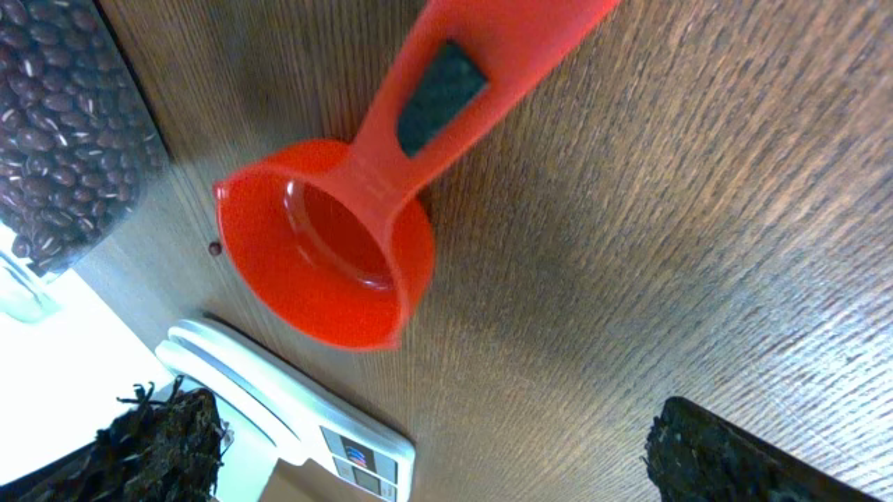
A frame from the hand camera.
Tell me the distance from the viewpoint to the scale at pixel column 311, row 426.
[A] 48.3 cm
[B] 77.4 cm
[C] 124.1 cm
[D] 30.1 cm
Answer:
D
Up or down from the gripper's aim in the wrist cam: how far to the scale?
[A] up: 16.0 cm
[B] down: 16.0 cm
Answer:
B
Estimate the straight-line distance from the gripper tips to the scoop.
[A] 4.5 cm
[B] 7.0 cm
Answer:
B
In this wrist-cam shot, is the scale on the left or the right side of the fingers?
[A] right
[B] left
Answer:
B
